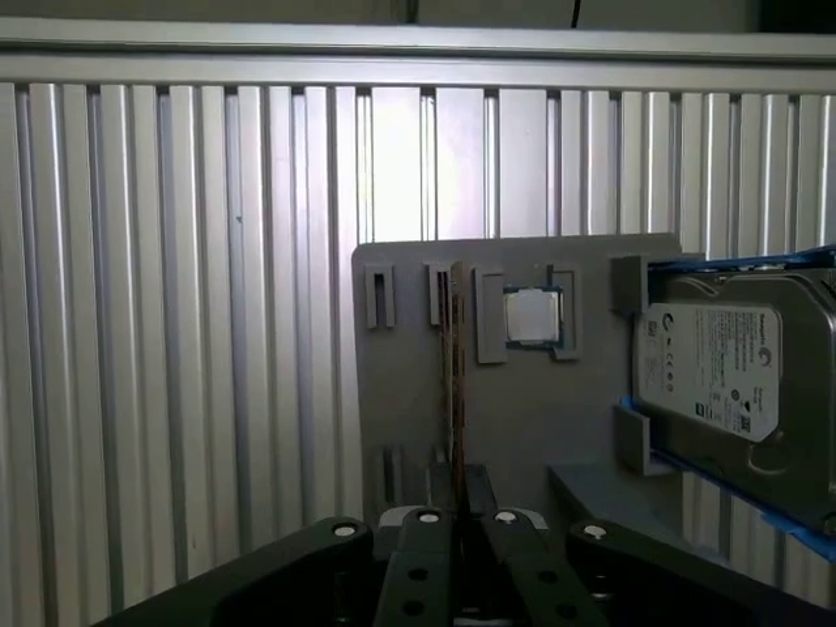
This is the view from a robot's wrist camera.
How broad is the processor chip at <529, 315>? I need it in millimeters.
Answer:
The physical width of the processor chip at <529, 315> comes out to 33 mm.
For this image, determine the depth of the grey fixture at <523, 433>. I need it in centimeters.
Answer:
From where the picture was taken, the grey fixture at <523, 433> is about 32.0 cm away.
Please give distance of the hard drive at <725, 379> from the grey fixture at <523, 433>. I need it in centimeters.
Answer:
A string stretched from the hard drive at <725, 379> to the grey fixture at <523, 433> would measure 12.2 cm.
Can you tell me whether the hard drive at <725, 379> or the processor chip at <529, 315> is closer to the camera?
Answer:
The hard drive at <725, 379> and the processor chip at <529, 315> differ in depth, and the closer of them is the hard drive.
